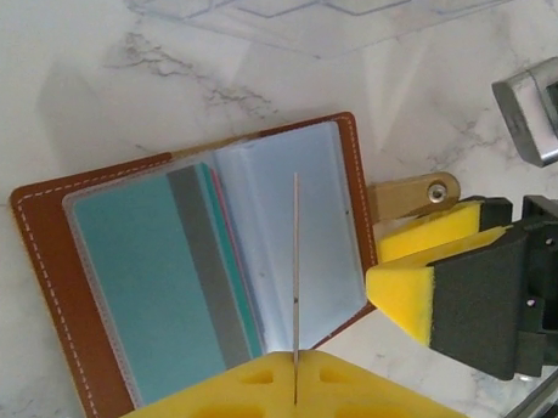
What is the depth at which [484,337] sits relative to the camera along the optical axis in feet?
0.60

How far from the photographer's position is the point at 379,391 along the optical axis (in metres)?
0.07

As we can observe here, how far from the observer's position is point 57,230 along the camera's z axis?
0.472ft

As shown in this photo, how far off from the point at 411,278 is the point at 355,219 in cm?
5.7

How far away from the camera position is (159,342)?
16.4cm

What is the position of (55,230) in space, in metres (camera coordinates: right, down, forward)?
(-0.067, 0.006, 0.143)

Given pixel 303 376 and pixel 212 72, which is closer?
pixel 303 376

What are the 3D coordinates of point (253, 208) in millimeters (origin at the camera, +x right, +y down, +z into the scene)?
(-10, 0, 191)

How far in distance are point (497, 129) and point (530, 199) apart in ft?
0.52

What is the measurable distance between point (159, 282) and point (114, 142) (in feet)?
0.17

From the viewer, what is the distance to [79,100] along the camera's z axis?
0.524 feet

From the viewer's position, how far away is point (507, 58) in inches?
14.73

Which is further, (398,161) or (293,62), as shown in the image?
(398,161)

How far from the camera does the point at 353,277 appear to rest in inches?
9.20

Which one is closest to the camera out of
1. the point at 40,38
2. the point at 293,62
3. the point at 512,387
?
the point at 40,38

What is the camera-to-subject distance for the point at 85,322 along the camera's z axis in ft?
0.49

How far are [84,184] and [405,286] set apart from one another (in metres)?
0.13

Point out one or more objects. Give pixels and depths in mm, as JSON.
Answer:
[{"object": "teal credit card", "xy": [134, 259], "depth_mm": 159}]
